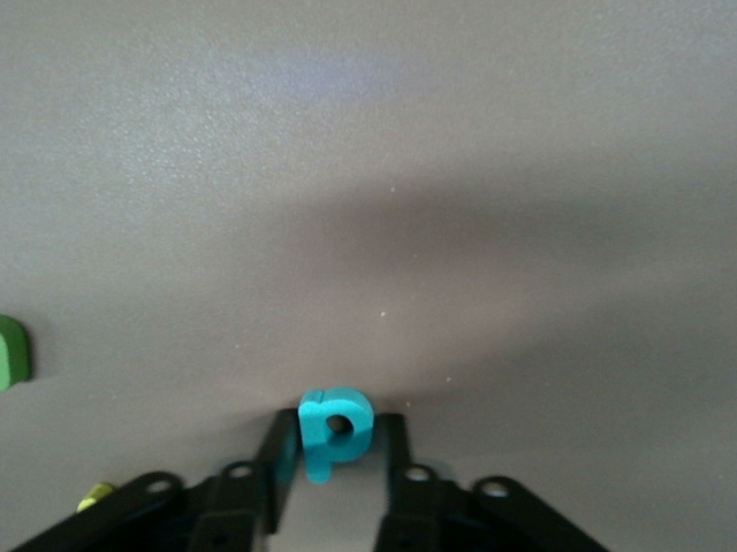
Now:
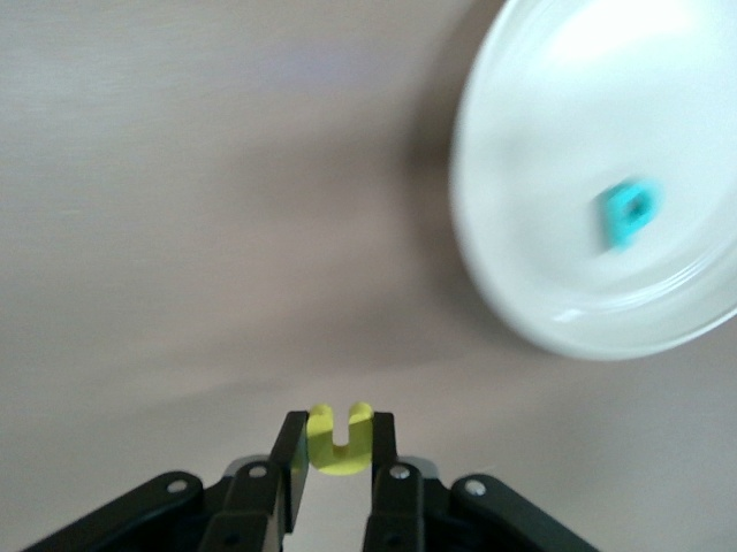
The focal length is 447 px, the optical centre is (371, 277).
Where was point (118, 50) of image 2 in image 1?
[493, 126]
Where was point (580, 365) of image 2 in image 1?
out of view
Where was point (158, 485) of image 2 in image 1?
on the gripper
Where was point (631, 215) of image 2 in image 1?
out of view
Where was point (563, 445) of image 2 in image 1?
out of view
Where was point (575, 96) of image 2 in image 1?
out of view
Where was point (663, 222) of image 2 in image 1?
out of view
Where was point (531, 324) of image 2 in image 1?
out of view
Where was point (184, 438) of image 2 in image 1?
out of view
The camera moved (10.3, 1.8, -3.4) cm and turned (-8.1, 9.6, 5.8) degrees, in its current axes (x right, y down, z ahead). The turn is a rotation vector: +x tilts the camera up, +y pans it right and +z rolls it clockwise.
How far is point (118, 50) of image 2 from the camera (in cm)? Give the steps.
Same point in image 1: (493, 126)
Lens distortion: small
With the camera's turn undone = (493, 126) rotated by (8.1, -9.6, -5.8) degrees = (401, 49)
Disparity in x = 401 − 118 = 283 px
Pixels from centre = 401 − 371 = 30 px
Depth = (focal length × move right − pixels from centre × move ahead) ÷ disparity = (447 × 10.3 − 30 × (-3.4)) ÷ 283 = (4604.1 − (-102)) ÷ 283 = 4706.1 ÷ 283 = 16.6 cm
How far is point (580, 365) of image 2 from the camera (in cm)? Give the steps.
Same point in image 1: out of view, so can't triangulate
Depth ≈ 25.3 cm
